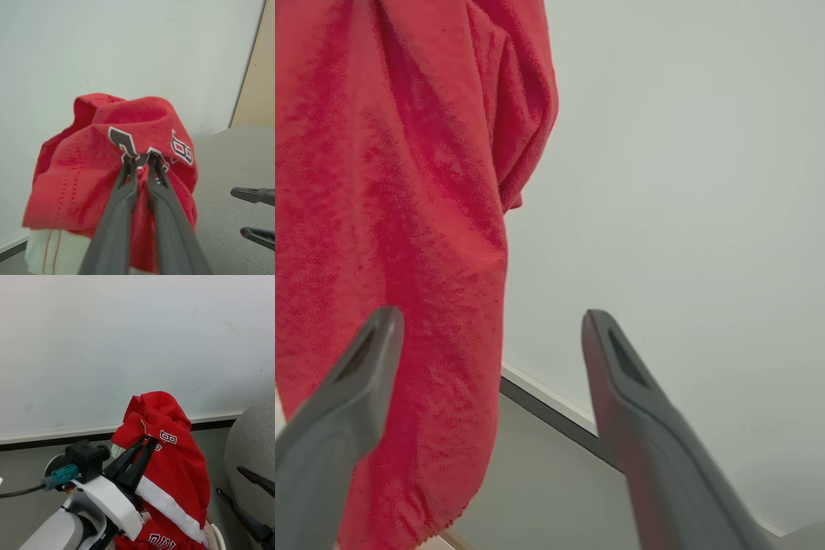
> The hanging jersey at column 368, row 200 — depth?
12.5cm
> So how far away from us is pixel column 688, row 163 in this picture?
64.1cm
> closer one? pixel column 747, row 388 / pixel column 518, row 453
pixel column 747, row 388
> Compute the depth of pixel column 799, row 340 in camera coordinates.
61.6cm
> Depth to pixel column 778, row 148, please.
58.3cm
> Taking 6cm as the threshold, is pixel column 281, row 382 beyond it from the camera?
yep
